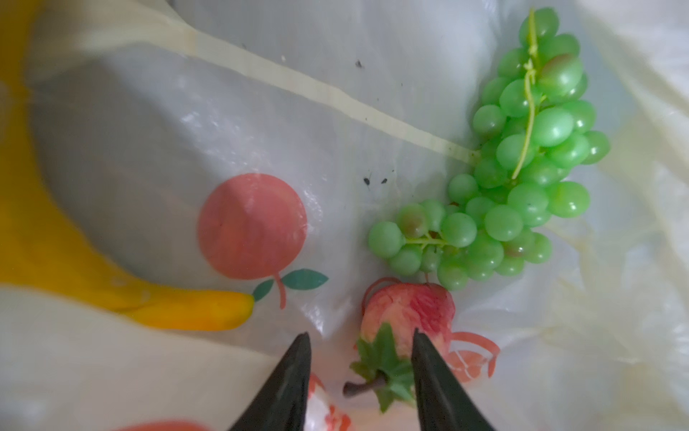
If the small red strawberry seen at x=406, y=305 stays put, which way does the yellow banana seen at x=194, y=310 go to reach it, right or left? right
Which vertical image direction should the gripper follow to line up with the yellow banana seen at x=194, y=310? up
